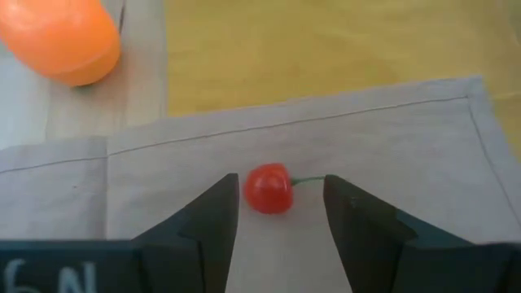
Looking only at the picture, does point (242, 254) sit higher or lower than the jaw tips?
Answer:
lower
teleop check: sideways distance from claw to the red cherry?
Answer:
left: 0.6 centimeters
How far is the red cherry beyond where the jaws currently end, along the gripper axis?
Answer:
roughly 1.8 centimeters
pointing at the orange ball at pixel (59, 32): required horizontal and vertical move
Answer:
left: 10.9 centimeters, up: 6.2 centimeters
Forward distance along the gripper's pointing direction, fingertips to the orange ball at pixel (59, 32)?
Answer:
roughly 4.5 centimeters
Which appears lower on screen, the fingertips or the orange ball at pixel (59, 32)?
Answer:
the fingertips
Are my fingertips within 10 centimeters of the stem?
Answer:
yes
